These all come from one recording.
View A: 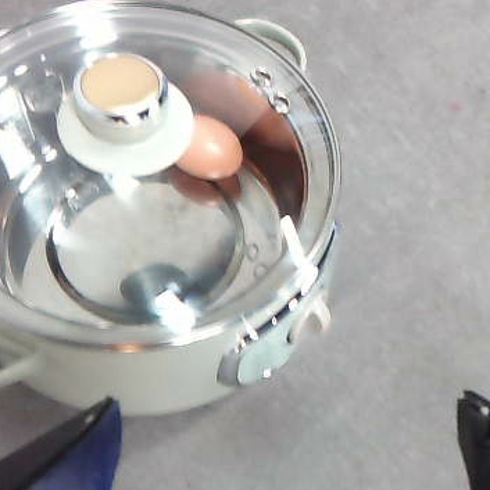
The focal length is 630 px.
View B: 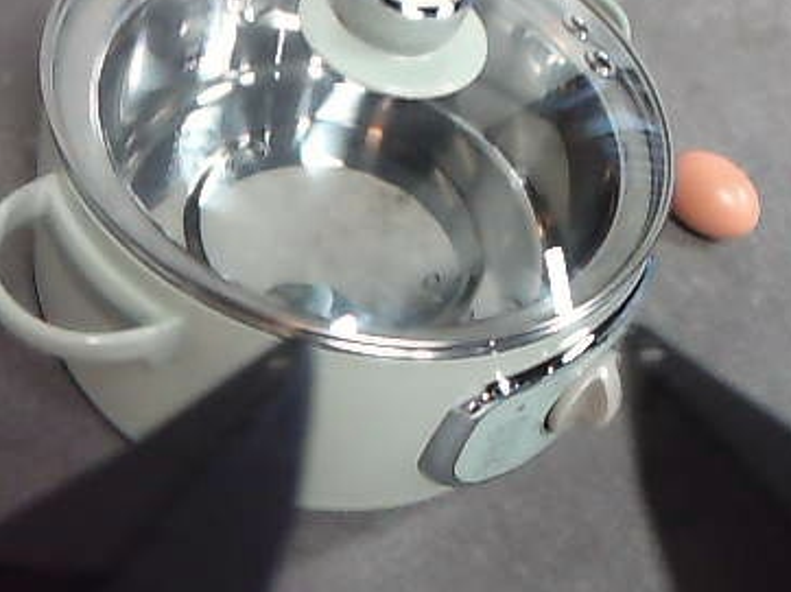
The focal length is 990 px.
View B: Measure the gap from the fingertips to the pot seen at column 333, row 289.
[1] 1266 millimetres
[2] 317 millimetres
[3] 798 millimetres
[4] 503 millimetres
2
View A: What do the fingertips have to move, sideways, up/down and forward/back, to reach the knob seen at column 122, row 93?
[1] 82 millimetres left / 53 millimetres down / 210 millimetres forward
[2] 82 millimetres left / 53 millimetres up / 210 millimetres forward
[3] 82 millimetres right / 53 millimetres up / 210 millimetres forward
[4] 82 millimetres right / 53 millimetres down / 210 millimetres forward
2
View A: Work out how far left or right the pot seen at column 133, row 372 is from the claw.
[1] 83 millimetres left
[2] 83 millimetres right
1
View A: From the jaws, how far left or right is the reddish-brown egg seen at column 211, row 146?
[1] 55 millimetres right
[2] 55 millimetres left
2
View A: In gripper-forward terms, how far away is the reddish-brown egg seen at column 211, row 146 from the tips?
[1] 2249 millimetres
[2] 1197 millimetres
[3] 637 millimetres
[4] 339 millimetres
4
